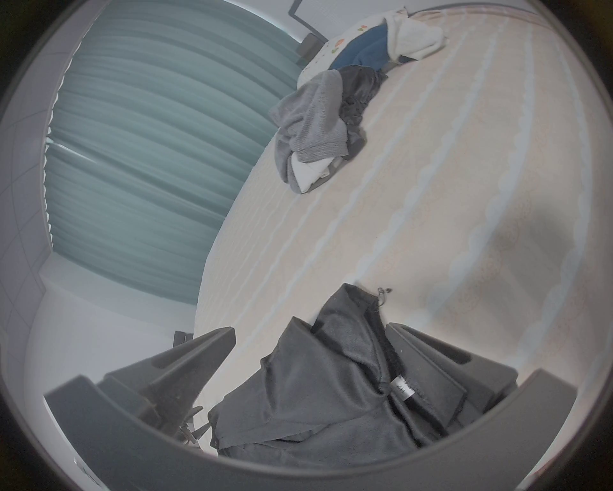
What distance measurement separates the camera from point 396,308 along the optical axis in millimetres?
131

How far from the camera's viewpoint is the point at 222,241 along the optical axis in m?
1.010

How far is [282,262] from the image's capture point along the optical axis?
0.300m

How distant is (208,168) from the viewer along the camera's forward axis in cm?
124.0

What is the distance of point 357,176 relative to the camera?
226 millimetres

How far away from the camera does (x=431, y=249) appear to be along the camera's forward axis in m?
0.123

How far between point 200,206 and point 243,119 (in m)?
0.890

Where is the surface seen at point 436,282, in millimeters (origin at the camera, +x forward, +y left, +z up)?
(112, -106, -29)

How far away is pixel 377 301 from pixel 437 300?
0.054 m

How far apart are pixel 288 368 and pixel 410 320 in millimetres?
168

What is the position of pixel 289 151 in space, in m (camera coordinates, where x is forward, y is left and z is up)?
(0.322, 0.037, 0.199)

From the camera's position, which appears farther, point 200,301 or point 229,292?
point 200,301

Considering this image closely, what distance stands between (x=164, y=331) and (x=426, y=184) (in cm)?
278.6

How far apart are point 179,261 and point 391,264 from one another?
87.58 inches

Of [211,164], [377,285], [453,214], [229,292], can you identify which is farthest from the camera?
[211,164]

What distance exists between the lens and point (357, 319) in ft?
0.466

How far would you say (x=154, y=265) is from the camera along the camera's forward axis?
5.191ft

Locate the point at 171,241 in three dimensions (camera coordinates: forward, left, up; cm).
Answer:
(151.0, 148.6, 5.2)

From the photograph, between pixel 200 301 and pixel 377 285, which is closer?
pixel 377 285

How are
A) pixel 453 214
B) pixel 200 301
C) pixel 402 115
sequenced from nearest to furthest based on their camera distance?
pixel 453 214
pixel 402 115
pixel 200 301

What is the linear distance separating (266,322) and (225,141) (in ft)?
4.802

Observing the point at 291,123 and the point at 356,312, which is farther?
the point at 291,123

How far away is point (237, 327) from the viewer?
1.217 feet
